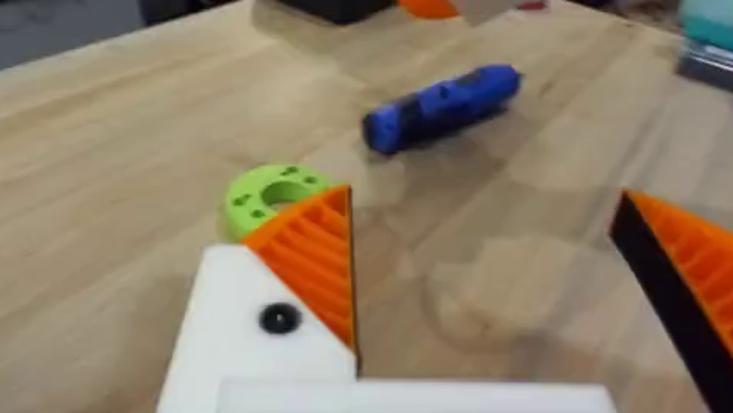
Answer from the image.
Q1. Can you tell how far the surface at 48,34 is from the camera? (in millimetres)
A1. 1367 millimetres.

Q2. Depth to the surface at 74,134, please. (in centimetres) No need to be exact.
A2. 48 centimetres.

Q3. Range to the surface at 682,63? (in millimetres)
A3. 730 millimetres.

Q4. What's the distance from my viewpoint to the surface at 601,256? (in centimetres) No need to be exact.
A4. 44 centimetres.

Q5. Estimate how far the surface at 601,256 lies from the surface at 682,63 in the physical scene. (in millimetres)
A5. 429 millimetres.

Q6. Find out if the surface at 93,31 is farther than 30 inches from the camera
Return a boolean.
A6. True

